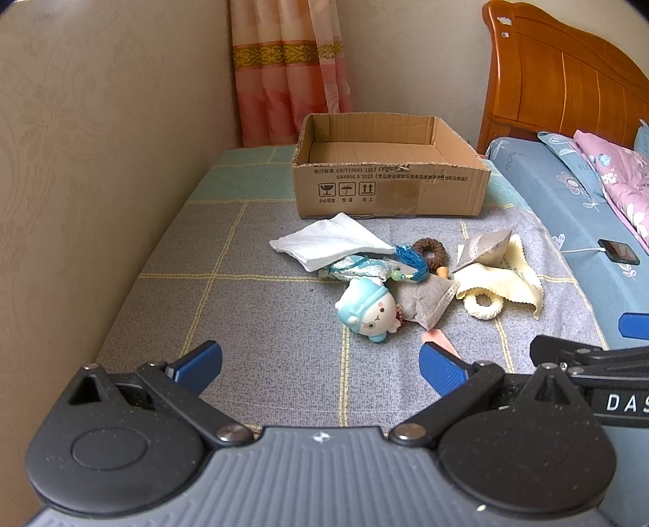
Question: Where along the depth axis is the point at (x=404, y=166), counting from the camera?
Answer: Looks like 32.9 centimeters.

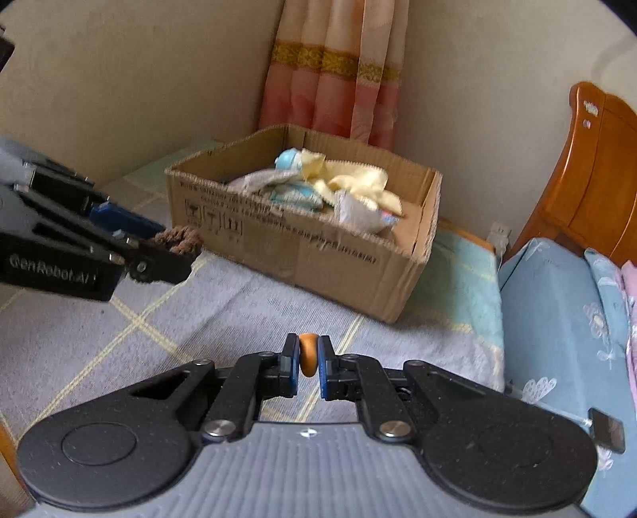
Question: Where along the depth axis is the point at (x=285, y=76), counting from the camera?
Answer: Looks like 62.7 centimeters.

